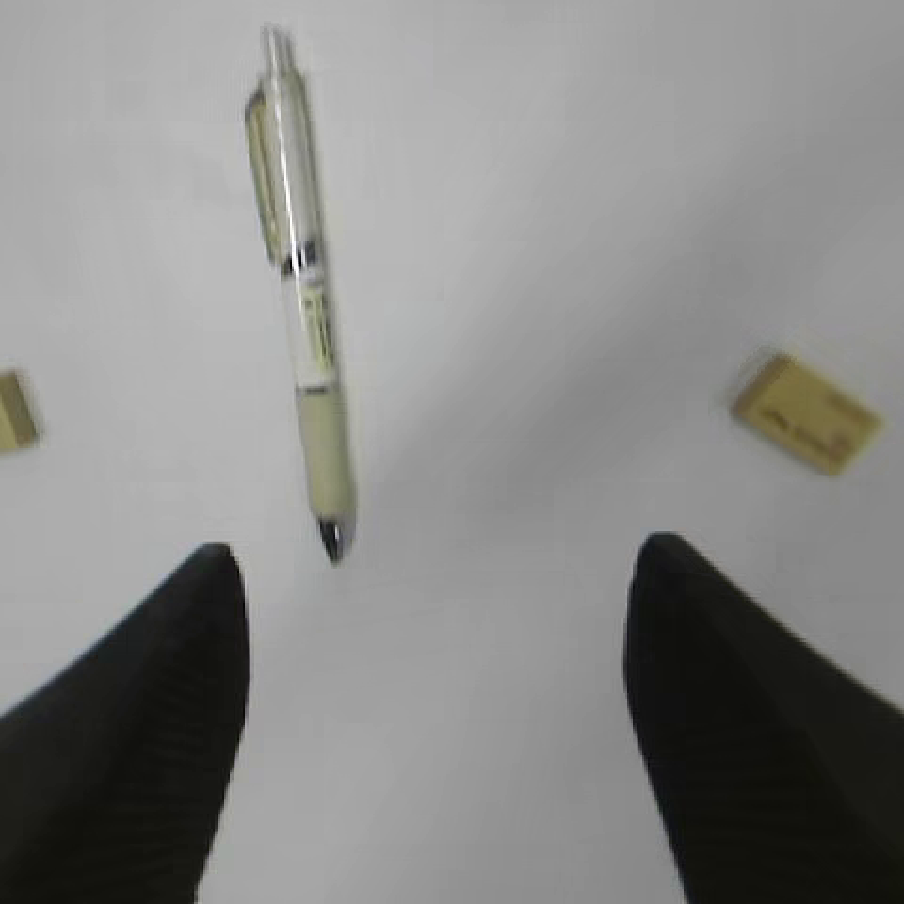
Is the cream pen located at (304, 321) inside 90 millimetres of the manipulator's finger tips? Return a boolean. False
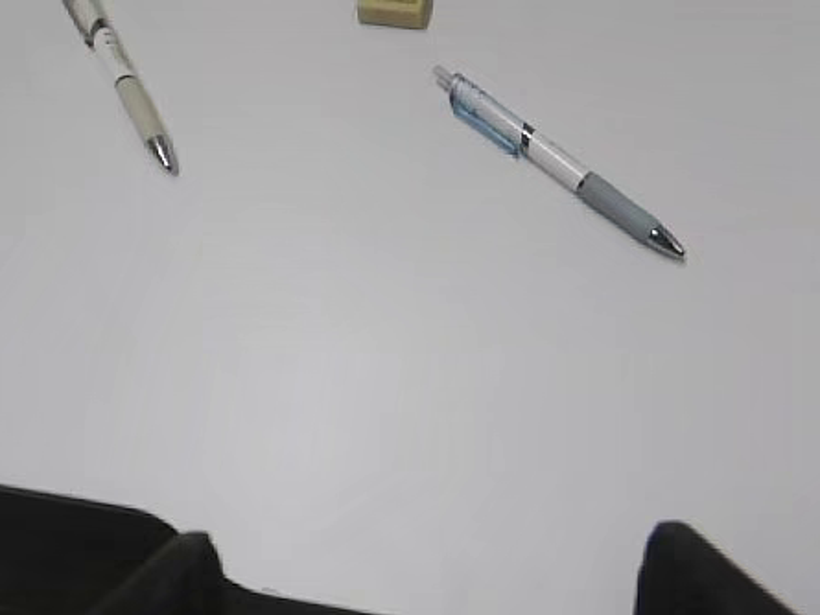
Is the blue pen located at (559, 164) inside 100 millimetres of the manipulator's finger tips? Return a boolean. False
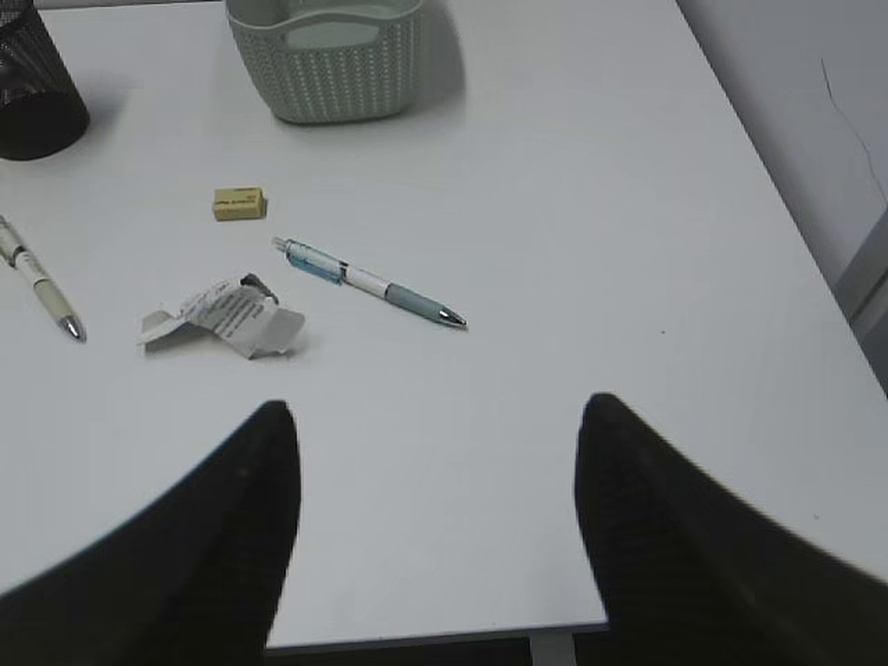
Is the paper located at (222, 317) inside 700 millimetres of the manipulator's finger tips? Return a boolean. True
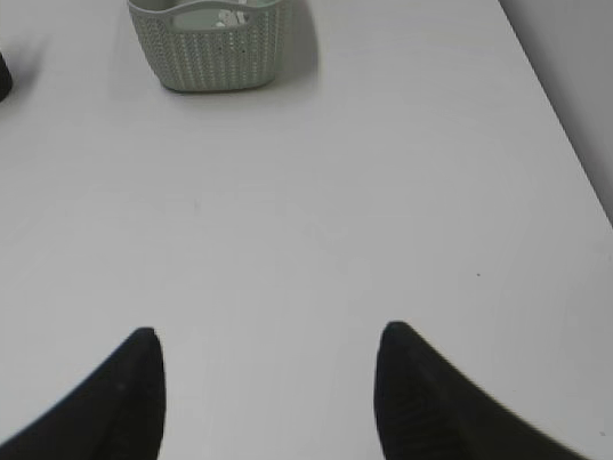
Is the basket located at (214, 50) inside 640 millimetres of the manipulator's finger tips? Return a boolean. True
